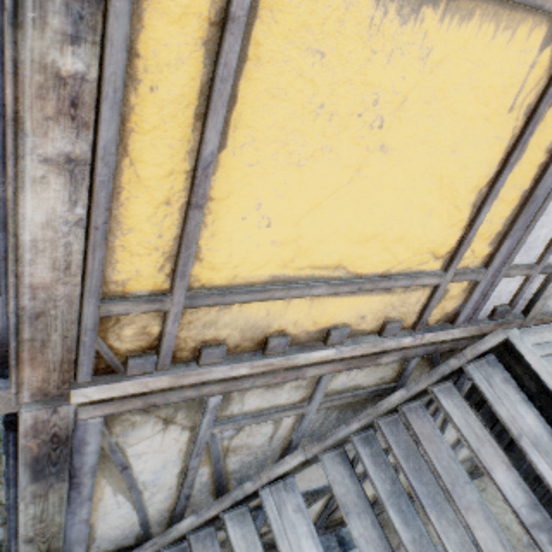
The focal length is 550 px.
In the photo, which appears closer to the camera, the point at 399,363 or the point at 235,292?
the point at 235,292

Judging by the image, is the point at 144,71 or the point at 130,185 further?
the point at 130,185

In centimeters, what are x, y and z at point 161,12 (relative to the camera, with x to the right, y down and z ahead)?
(-38, -90, 188)

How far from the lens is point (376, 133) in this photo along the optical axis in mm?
2554

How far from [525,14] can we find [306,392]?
8.90ft

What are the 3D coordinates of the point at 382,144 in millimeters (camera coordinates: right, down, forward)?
(528, -653, 2611)

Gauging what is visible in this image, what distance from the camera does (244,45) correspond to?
205 cm

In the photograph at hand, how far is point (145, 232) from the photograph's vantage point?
2520 millimetres

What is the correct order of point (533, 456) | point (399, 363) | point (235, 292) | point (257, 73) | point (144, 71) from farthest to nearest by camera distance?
point (399, 363)
point (533, 456)
point (235, 292)
point (257, 73)
point (144, 71)

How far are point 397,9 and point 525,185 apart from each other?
5.31ft

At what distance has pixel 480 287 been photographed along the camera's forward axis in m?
3.81

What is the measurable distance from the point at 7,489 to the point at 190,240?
2.24 metres

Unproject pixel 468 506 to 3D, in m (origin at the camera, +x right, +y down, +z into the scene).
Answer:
(1.31, 1.53, 3.68)

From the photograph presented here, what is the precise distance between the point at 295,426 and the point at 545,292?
221 centimetres

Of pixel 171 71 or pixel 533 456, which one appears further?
pixel 533 456

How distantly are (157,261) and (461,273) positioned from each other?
202cm

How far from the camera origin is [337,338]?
3.57 meters

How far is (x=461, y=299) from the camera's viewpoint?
12.8 ft

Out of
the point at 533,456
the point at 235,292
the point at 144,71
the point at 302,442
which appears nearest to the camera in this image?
the point at 144,71

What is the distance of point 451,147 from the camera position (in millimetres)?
2785

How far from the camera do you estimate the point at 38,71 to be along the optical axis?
1.91 meters

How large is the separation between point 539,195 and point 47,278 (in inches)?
110

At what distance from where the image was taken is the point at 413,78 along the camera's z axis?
94.4 inches
